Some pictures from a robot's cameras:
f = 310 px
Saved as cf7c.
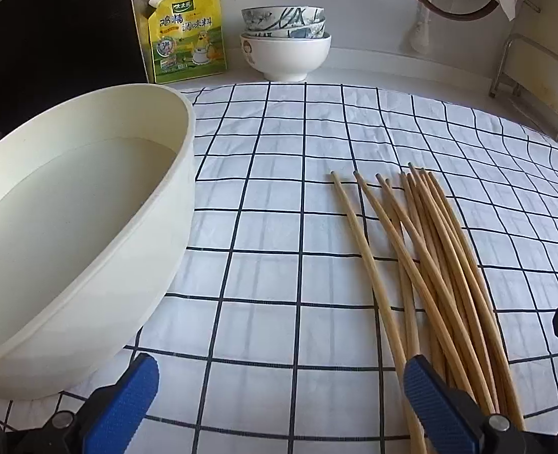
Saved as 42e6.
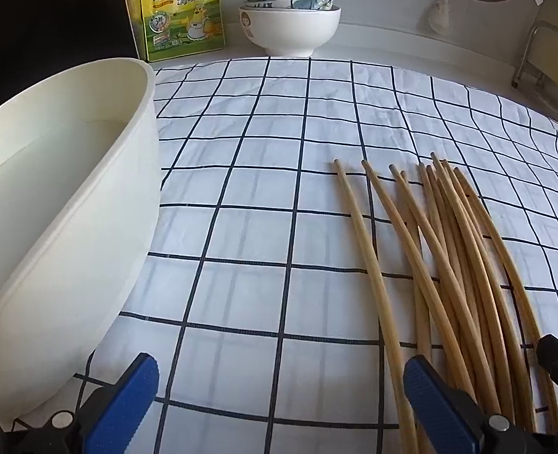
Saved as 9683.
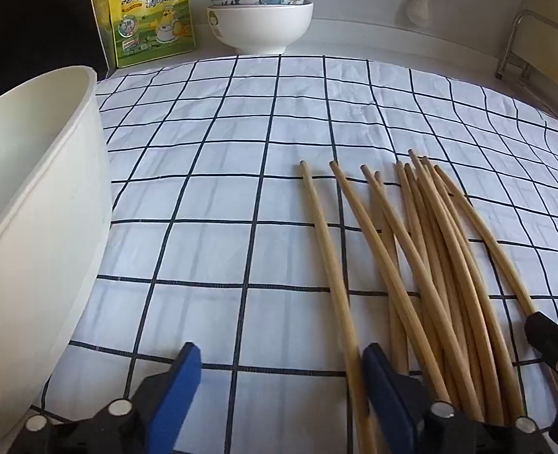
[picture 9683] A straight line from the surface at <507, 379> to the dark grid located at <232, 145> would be 217 mm long.
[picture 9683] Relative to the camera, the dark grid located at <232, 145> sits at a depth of 212 mm.
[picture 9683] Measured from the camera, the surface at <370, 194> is 179 mm away.
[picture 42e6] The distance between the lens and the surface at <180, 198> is 194 mm.
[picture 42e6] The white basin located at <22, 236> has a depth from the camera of 147 mm.
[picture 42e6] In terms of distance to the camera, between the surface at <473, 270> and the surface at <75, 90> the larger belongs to the surface at <75, 90>.
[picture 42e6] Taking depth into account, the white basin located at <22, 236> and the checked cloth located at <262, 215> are 160 mm apart.
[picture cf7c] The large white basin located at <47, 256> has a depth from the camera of 175 mm.
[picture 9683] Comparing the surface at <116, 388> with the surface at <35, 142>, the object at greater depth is the surface at <35, 142>.
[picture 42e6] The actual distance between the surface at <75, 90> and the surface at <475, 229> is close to 335 mm.
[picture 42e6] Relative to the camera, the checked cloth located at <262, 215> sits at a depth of 181 mm.
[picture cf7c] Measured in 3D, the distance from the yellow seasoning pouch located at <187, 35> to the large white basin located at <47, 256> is 432 mm.
